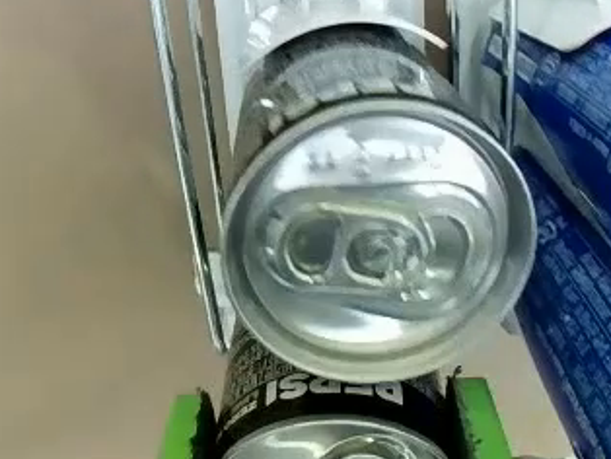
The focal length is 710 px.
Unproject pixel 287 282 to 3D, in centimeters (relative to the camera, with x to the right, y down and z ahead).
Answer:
(-0.3, 0.9, 11.5)

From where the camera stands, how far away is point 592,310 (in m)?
0.157

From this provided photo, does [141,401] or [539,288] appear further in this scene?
[141,401]

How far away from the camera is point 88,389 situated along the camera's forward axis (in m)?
0.283

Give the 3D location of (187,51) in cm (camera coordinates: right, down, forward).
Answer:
(-3.8, -5.7, 22.0)

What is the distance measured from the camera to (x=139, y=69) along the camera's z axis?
0.222 meters

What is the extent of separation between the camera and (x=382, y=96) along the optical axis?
10.6 centimetres

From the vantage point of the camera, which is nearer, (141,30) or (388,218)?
(388,218)

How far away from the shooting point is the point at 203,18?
215 millimetres

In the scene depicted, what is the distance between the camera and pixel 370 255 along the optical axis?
114 mm

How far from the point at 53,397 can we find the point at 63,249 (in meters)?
0.075

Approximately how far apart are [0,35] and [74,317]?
11.3cm

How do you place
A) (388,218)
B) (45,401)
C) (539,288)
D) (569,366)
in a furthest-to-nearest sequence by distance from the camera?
(45,401) → (539,288) → (569,366) → (388,218)

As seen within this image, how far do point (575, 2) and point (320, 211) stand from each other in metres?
0.110

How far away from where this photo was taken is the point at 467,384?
0.478 ft

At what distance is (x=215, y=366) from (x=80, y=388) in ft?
0.194

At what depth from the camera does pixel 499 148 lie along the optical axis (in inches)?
4.21

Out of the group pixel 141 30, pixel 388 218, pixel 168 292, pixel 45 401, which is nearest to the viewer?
pixel 388 218

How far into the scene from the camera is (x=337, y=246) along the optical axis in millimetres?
113

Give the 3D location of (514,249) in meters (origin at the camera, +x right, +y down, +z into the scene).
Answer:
(0.035, 0.003, 0.116)

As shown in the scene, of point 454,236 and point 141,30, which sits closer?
point 454,236

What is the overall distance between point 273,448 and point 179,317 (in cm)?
14.6

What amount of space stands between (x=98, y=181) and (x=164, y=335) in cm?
6.9
